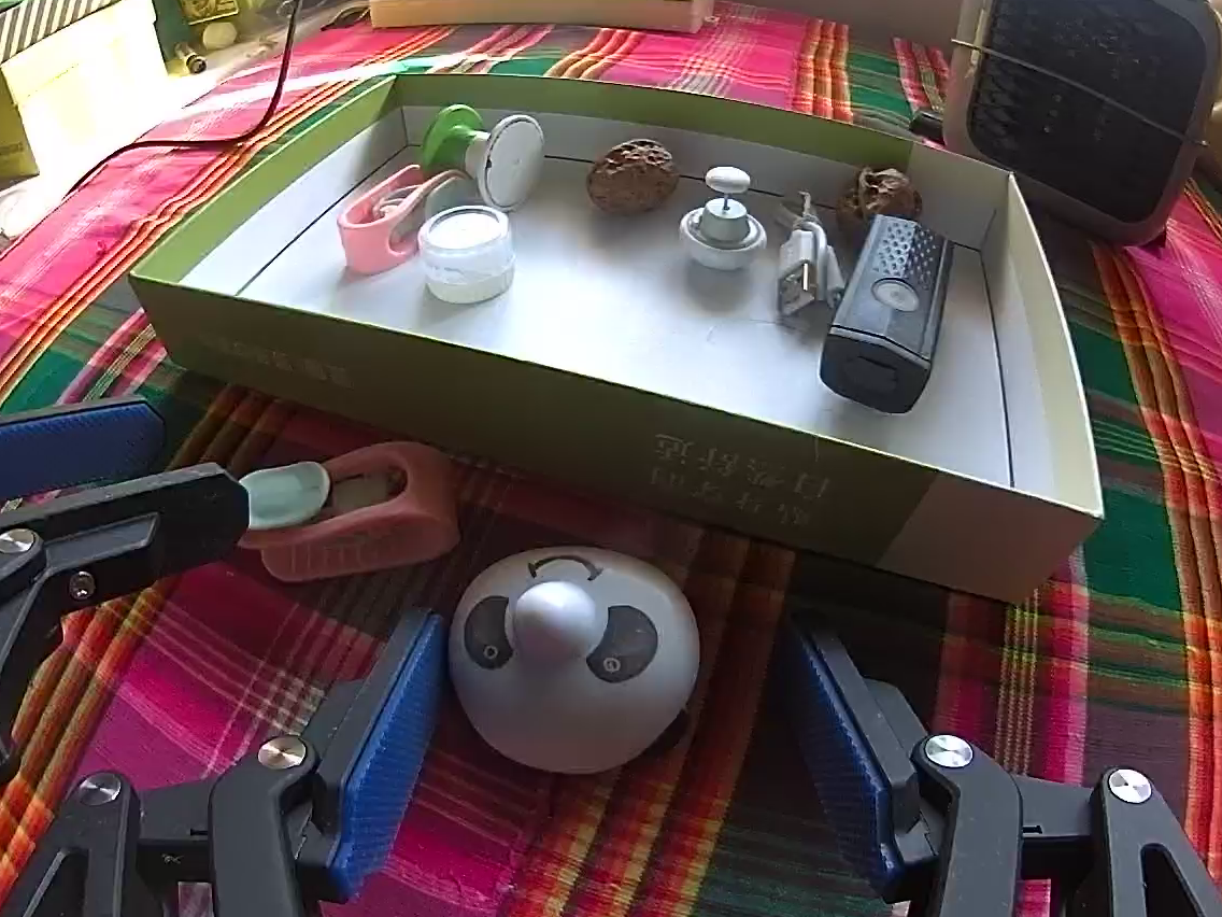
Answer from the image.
In the real world, how wide is the round white knob toy near x=572, y=647?
Answer:
0.043 m
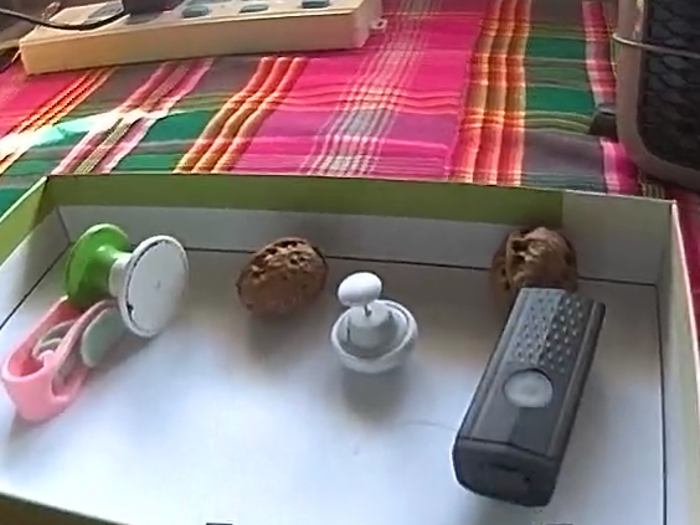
In the real world, how wide is the black remote near x=521, y=412?
Answer:
0.027 m
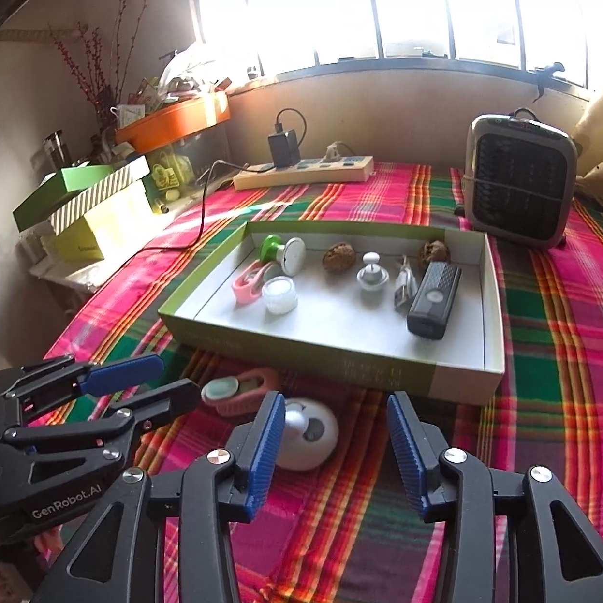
In the real world, how wide is the remote near x=431, y=308?
Answer:
0.026 m
